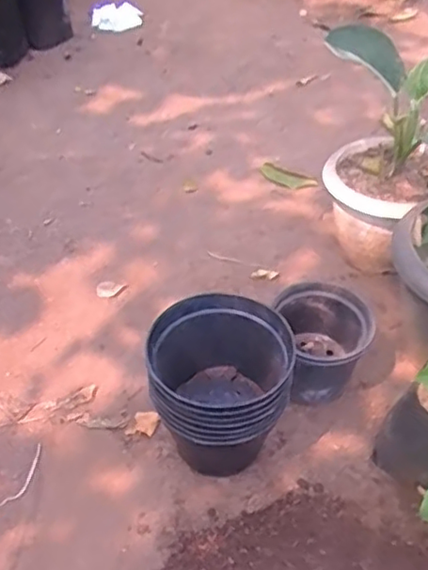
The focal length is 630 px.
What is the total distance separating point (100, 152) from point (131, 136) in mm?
80

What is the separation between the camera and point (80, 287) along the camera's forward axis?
1052 millimetres

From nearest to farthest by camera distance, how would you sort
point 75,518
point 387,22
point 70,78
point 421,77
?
point 75,518 < point 421,77 < point 70,78 < point 387,22

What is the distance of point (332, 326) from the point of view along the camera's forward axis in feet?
3.013

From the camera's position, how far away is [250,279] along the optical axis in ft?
3.505

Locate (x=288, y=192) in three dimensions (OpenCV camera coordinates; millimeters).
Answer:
(143, -178, 1231)

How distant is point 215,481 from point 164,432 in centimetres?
10.4

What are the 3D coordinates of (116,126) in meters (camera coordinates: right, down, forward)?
(-0.210, -0.338, 1.359)

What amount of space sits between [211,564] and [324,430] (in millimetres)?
254

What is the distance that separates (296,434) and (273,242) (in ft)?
1.314

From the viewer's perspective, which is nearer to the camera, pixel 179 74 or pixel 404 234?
pixel 404 234

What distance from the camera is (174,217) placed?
118.2cm

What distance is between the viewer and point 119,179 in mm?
1253

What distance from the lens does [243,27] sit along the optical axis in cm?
169.1

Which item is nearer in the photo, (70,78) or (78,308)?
(78,308)

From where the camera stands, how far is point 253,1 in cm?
178.2

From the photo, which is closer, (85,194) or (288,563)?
(288,563)

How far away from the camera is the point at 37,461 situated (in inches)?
32.50

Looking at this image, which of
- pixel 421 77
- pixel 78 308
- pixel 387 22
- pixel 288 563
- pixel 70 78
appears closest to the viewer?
pixel 288 563

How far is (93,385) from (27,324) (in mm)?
169

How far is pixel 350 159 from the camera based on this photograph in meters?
1.055

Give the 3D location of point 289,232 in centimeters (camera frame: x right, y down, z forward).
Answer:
(13.7, -9.5, 116.0)

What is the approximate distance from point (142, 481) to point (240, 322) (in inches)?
9.71
